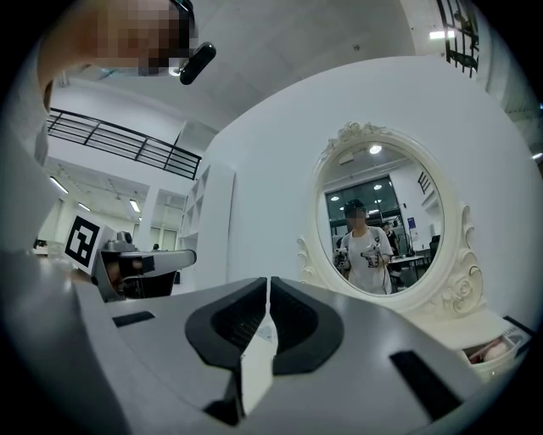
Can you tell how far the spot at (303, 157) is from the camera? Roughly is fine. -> 64 centimetres
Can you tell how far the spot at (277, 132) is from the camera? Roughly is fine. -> 86 centimetres
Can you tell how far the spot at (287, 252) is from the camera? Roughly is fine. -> 59 centimetres
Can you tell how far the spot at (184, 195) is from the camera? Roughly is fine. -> 271 centimetres
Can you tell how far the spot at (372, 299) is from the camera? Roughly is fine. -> 29 centimetres
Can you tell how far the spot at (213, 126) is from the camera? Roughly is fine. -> 381 centimetres
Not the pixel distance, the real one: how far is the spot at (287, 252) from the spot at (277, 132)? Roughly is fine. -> 84 centimetres
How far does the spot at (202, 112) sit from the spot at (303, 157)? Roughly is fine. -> 480 centimetres
